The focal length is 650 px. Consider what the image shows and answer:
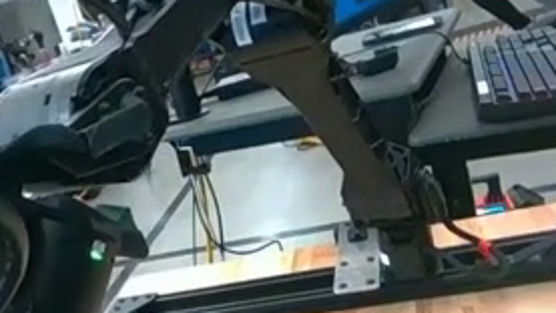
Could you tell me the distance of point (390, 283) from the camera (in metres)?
0.736

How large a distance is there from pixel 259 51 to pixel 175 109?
757mm

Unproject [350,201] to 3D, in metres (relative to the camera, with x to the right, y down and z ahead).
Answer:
(0.071, 0.048, 0.700)

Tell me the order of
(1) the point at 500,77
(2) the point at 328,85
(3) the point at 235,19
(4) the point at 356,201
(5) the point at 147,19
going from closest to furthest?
(5) the point at 147,19 → (3) the point at 235,19 → (2) the point at 328,85 → (4) the point at 356,201 → (1) the point at 500,77

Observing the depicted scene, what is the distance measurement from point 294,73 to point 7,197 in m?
0.328

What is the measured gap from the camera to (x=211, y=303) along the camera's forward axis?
799mm

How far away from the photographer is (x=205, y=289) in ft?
2.715

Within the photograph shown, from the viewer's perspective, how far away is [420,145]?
1.015 meters

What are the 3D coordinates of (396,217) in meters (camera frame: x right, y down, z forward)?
(0.119, 0.065, 0.711)

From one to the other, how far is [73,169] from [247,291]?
55.5 cm

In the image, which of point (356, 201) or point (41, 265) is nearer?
point (41, 265)

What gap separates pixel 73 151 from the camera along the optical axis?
0.271 meters

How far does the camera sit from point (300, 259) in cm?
86.5

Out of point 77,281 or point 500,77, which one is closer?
point 77,281

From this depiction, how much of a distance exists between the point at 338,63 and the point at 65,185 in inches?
12.85

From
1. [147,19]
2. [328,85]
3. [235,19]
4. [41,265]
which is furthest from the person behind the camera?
[328,85]

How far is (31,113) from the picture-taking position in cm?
28.5

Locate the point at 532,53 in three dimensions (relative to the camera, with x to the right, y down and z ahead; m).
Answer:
(0.408, -0.165, 1.202)

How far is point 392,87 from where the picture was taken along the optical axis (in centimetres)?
108.1

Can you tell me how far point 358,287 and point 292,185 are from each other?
8.886ft

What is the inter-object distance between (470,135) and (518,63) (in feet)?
0.729

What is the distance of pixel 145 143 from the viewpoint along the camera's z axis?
29.8cm
